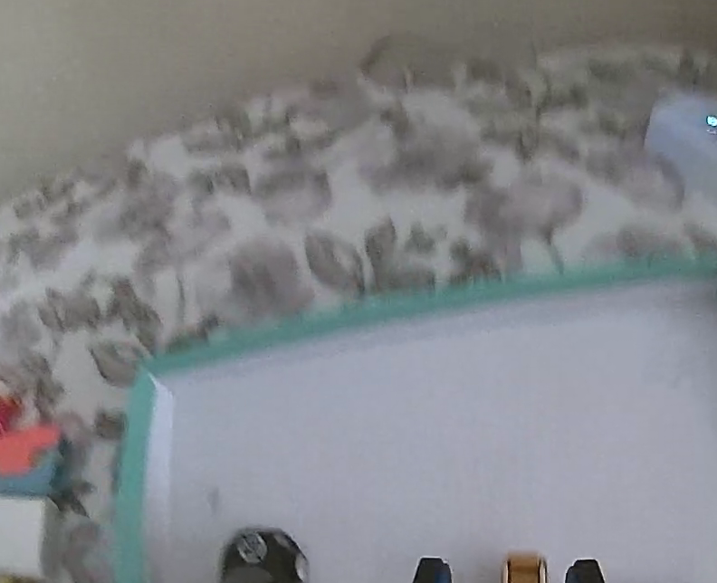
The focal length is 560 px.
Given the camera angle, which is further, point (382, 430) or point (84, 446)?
point (84, 446)

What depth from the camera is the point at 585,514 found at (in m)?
0.194

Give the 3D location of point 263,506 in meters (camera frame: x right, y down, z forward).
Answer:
(-0.045, 0.092, 0.233)

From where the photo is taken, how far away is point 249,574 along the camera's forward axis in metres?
0.195

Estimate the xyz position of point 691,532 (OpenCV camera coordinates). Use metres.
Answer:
(0.130, 0.092, 0.176)

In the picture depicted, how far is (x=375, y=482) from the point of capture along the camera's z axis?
0.226 metres

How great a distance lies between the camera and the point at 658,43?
1.290 ft

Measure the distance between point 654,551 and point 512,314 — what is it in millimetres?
123

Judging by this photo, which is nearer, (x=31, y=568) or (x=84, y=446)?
(x=31, y=568)

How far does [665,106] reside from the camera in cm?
29.7

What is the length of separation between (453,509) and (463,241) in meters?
0.146

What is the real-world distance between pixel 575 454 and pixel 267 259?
20.2 centimetres

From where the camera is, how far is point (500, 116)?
0.361 m

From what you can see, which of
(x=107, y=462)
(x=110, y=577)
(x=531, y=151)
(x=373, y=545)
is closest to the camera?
(x=373, y=545)

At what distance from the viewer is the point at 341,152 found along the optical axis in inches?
14.59

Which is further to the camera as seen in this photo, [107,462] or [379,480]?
[107,462]

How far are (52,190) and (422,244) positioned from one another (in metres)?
0.386

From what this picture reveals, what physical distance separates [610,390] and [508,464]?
0.189 feet

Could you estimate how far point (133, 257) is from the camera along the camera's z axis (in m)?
0.367

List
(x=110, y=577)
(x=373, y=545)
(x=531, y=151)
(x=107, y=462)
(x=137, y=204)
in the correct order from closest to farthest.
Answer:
(x=373, y=545) → (x=110, y=577) → (x=107, y=462) → (x=531, y=151) → (x=137, y=204)

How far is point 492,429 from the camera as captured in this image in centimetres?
22.6

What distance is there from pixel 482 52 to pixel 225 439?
0.349m

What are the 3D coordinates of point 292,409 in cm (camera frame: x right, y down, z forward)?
(-3.2, 5.4, 25.8)
